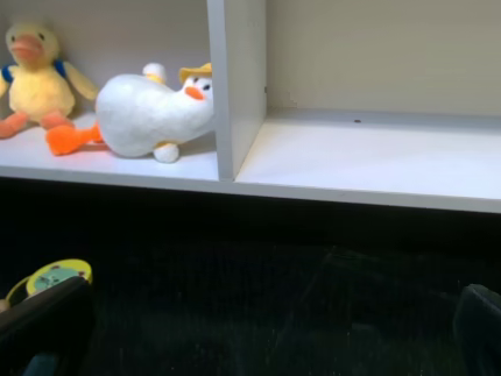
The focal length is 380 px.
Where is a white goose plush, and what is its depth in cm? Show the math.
Position in the image: (152, 118)
Endpoints: (129, 75), (129, 156)
Apparent size = 156 - 75 = 81 px
Actual size ≈ 7.4 cm
Depth = focal length · actual size / apparent size = 380 · 7.4 / 81 = 34.7 cm
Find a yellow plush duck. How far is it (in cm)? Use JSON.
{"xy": [37, 78], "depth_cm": 41.7}
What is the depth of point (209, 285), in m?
0.338
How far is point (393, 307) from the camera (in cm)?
31.5
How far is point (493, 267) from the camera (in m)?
0.356
